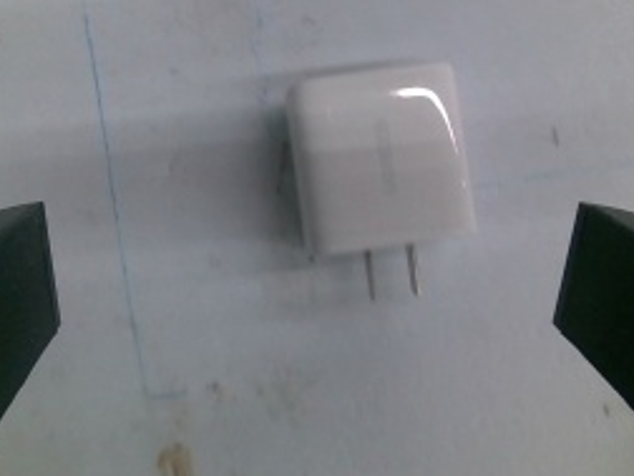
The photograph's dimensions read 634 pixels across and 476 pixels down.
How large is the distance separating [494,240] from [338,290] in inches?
2.01

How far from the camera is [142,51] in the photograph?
0.17 metres

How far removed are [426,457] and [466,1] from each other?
0.14m

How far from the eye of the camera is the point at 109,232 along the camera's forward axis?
0.17m

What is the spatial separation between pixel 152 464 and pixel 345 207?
0.330ft

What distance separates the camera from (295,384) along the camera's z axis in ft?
0.56

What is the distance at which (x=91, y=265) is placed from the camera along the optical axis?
0.17m

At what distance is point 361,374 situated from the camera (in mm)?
174

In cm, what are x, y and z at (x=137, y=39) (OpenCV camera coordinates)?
(-5.8, -6.4, 16.9)

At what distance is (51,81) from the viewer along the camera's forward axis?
16.6 centimetres

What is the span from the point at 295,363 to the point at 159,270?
0.05 m

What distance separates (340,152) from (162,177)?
0.06 metres

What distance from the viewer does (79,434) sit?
16.7cm

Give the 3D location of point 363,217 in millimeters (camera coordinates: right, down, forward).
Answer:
(12, -6, 153)

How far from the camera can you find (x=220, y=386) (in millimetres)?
170

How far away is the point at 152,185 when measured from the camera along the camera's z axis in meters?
0.17

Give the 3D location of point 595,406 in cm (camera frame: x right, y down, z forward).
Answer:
(8.5, 5.2, 17.9)

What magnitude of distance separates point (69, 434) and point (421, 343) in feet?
0.38
